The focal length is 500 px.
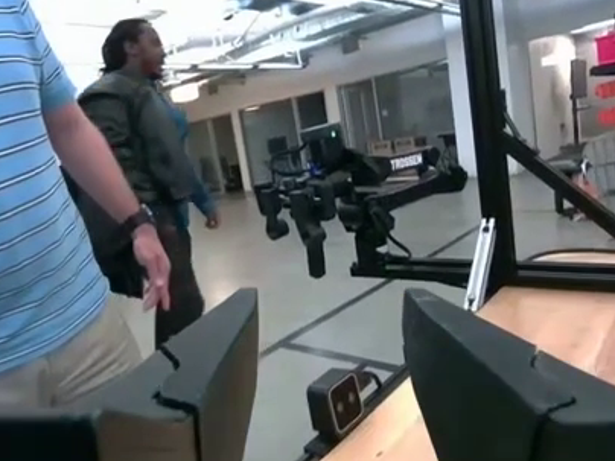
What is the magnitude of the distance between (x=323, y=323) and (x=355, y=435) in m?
2.410

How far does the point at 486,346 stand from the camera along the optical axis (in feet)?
0.252

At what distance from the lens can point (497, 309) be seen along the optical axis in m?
0.699

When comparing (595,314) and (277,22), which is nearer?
(595,314)

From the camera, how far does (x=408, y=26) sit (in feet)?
17.721

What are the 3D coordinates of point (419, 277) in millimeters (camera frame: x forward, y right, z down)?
(881, 195, 83)

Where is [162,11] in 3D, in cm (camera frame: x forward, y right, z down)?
(494.7, -150.0, -225.4)

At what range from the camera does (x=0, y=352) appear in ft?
1.988

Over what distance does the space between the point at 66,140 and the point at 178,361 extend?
79.2 cm

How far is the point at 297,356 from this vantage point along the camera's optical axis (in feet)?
7.957

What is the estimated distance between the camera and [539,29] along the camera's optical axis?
490.7 cm

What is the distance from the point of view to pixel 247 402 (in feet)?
0.297

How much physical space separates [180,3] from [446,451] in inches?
217.27

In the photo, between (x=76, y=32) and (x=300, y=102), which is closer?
(x=76, y=32)

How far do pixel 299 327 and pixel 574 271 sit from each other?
211.3cm

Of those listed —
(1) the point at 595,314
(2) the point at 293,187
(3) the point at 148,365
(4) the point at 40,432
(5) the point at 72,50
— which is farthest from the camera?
(5) the point at 72,50

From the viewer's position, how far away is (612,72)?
8.019ft

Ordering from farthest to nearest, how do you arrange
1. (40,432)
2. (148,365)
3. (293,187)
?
1. (293,187)
2. (148,365)
3. (40,432)

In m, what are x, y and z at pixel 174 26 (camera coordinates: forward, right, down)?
(5.096, -1.413, -2.155)

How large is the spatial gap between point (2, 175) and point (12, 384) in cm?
27.4

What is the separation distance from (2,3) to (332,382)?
603 mm

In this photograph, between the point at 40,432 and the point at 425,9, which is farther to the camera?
the point at 425,9

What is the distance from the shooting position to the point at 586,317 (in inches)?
24.74
